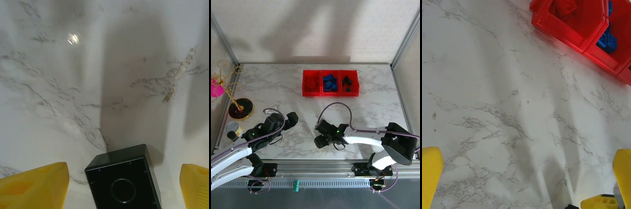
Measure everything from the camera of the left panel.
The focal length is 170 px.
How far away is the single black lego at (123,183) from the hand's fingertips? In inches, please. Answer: 0.3 inches, roughly.
